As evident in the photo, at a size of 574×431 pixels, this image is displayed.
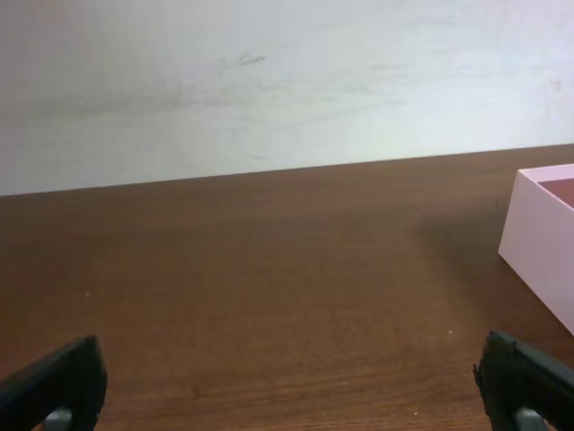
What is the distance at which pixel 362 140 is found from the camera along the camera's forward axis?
0.61 meters

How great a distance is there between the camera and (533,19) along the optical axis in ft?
1.74

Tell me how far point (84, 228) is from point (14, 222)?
0.13 metres

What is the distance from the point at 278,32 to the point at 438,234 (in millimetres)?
348

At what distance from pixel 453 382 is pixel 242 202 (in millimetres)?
353

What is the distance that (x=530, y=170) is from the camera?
0.34 metres

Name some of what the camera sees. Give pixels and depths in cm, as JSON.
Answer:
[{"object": "white wall", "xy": [269, 83], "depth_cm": 57.2}]

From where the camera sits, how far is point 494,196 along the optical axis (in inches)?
19.12

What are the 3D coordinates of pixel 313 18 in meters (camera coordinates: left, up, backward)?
(-0.037, 0.270, -0.531)

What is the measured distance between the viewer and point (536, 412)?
0.241 feet

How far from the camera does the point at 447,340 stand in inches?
11.70

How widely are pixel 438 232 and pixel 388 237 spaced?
5.7 centimetres

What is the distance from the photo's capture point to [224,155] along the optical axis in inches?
24.59

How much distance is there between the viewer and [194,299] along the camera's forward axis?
1.220ft

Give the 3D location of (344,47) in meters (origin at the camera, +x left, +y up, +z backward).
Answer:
(-0.083, 0.238, -0.548)

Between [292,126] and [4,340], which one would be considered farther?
[292,126]

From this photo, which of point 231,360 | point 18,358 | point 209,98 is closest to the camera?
point 231,360

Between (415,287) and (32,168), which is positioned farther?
(32,168)
